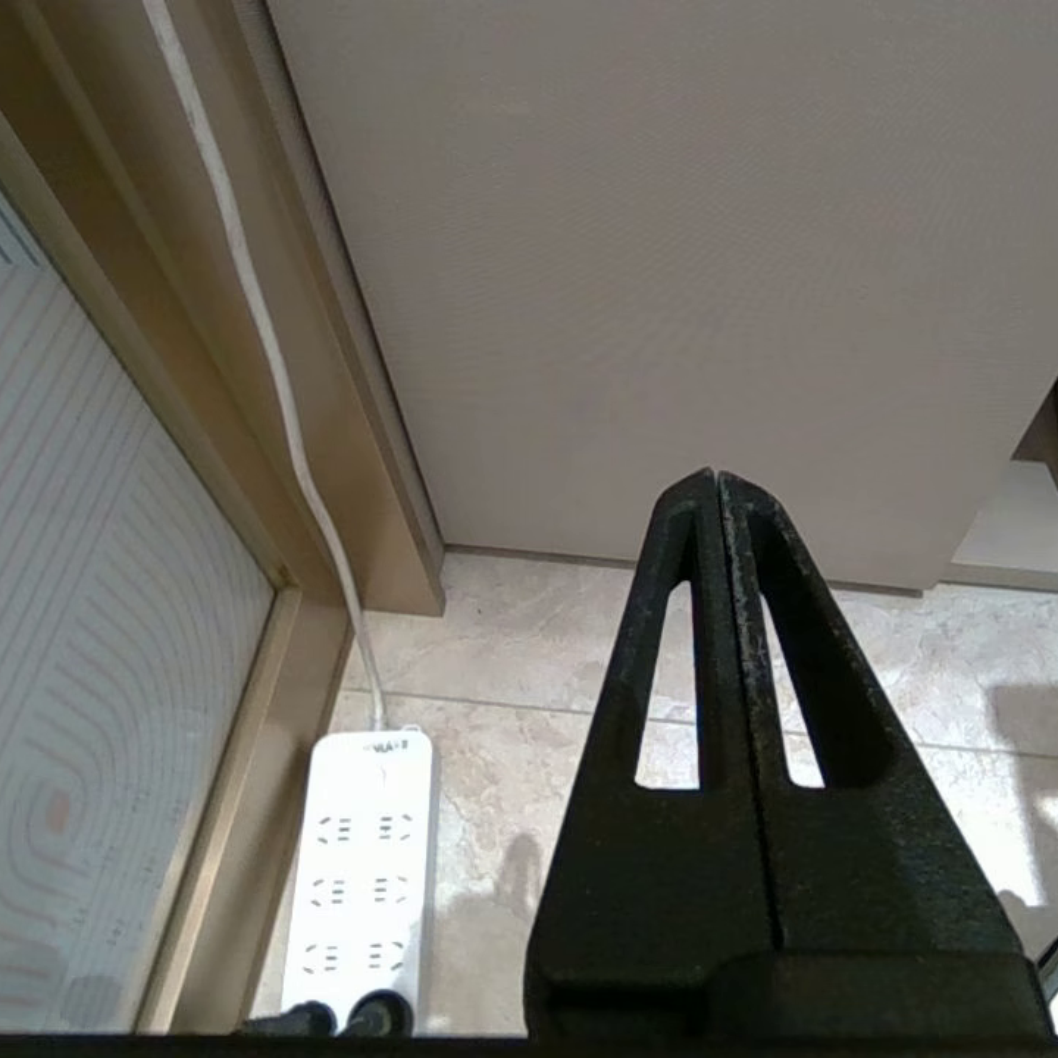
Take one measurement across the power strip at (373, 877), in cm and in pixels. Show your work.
Physical span ≈ 9.4 cm
Edge pixels: (296, 872), (429, 881)
Apparent span = √((429 − 296)² + (881 − 872)²) = 133 px
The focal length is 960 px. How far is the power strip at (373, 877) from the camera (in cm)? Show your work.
Depth = focal length × physical span / apparent span = 960 × 9.4 / 133 = 67.8 cm
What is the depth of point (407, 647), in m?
0.790
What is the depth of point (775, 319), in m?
0.542
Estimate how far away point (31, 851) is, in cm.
44.6
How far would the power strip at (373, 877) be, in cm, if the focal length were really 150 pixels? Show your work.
Depth = focal length × physical span / apparent span = 150 × 9.4 / 133 = 10.6 cm
